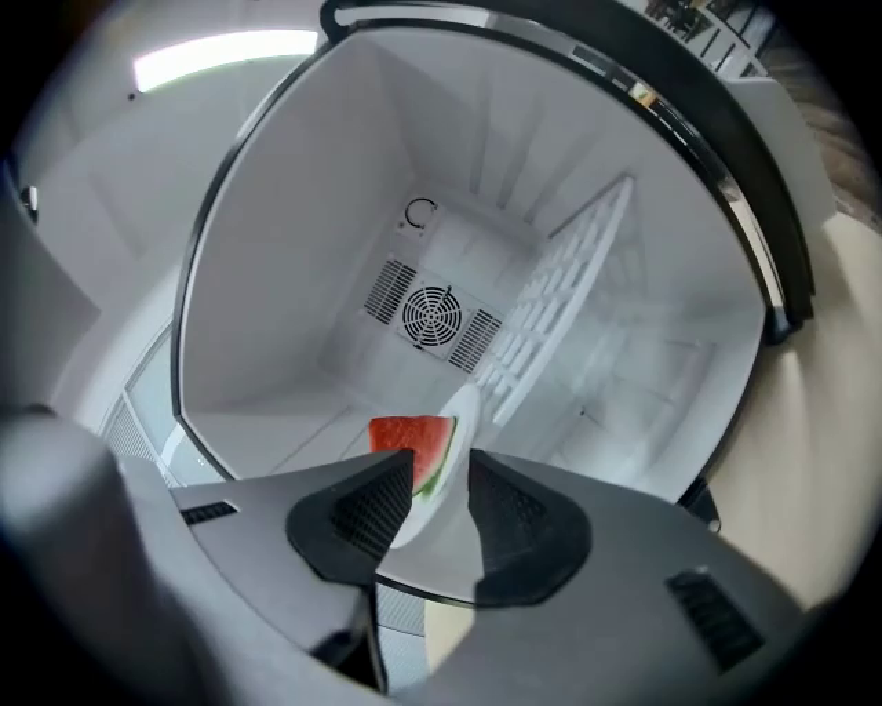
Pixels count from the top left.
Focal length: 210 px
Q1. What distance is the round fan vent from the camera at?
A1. 28.8 cm.

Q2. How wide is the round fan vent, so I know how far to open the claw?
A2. 8.2 cm.

